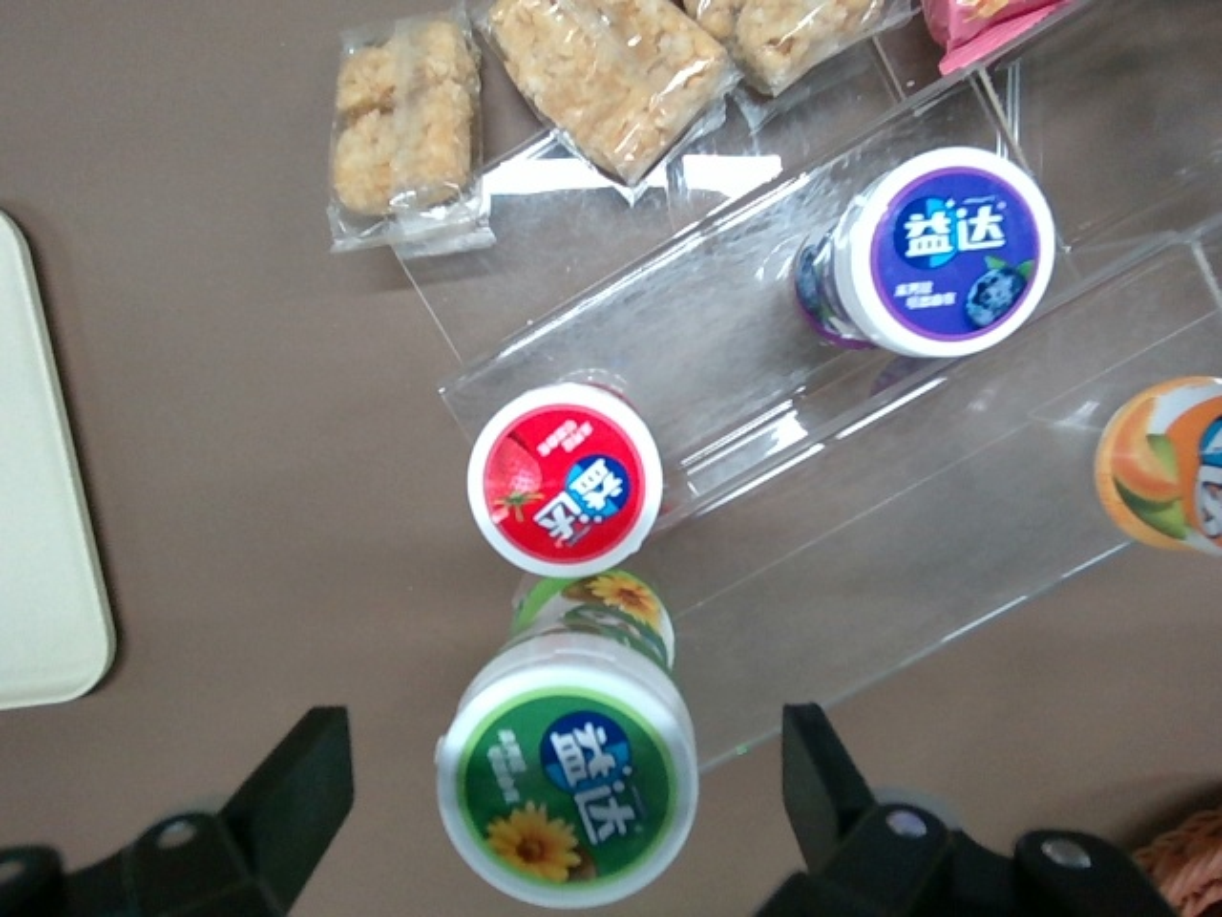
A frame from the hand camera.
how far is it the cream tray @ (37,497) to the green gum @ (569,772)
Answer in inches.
14.9 in
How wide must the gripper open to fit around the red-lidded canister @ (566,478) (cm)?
5.3 cm
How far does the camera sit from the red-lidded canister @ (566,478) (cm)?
20.3 cm
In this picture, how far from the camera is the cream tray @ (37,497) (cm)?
38.2 cm
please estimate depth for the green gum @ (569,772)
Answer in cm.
14.8 cm
